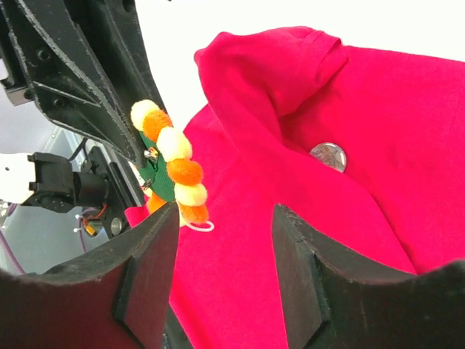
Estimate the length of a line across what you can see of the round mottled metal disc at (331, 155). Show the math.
Real size: about 3.8 cm
Edges: (315, 147), (346, 162)
Apparent size = sqrt((346 - 315)^2 + (162 - 147)^2) = 34 px
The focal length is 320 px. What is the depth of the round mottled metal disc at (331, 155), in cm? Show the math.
Distance from the camera = focal length * real size / apparent size = 320 * 3.8 / 34 = 35.8 cm
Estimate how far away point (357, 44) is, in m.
0.355
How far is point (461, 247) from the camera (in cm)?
27.3
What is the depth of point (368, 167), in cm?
33.2
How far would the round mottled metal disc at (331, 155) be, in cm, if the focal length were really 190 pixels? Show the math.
Distance from the camera = focal length * real size / apparent size = 190 * 3.8 / 34 = 21.2 cm
